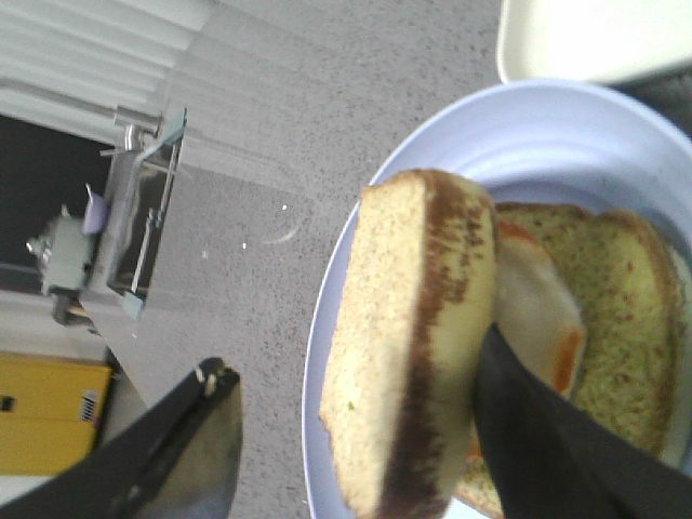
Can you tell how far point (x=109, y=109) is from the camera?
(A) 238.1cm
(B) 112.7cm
B
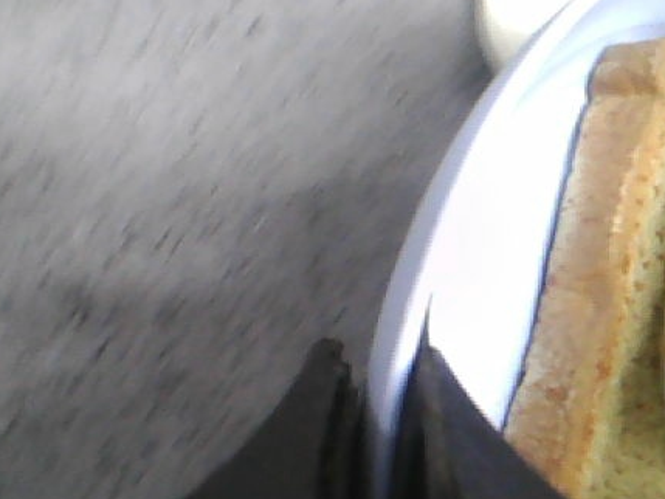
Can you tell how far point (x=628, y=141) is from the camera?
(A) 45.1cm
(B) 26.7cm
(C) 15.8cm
C
